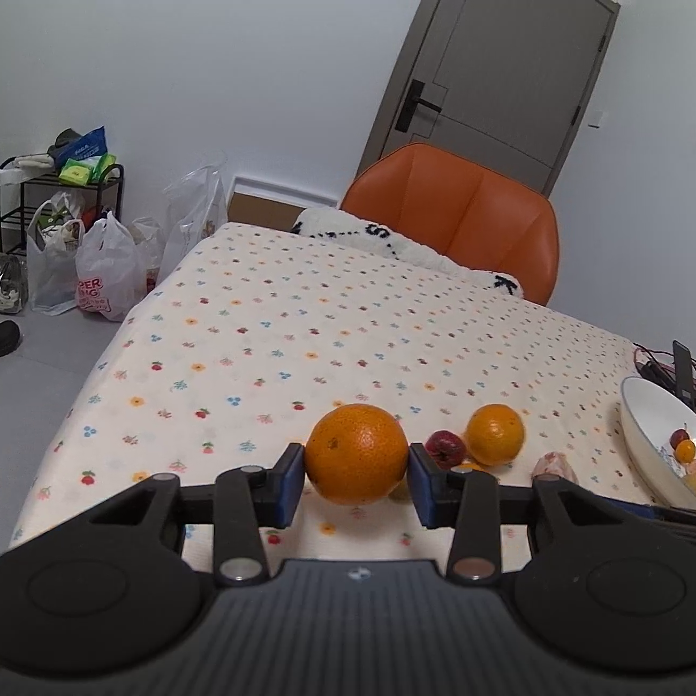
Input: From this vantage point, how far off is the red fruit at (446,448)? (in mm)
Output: About 212 mm.
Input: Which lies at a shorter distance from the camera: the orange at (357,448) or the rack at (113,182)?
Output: the orange
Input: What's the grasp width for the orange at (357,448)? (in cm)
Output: 3.8 cm or so.
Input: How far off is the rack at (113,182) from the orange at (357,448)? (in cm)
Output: I'd say 171.8 cm.
